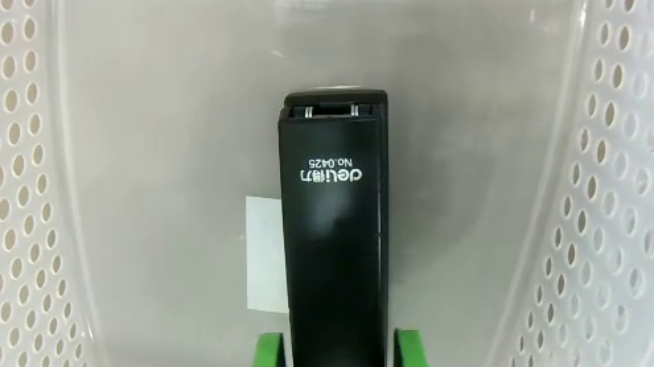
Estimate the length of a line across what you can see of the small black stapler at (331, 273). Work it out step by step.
Actual span ≈ 2.7 cm
Edge pixels: (286, 273), (387, 273)
Span in pixels = 387 − 286 = 101 px
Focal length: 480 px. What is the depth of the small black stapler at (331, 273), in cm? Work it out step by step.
Distance = focal length × actual span / span in pixels = 480 × 2.7 / 101 = 12.8 cm
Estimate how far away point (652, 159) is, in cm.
10.7
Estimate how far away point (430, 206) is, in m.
0.167
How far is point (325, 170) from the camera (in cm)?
12.5
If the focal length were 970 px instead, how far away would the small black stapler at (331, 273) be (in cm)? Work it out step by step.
Distance = focal length × actual span / span in pixels = 970 × 2.7 / 101 = 25.9 cm
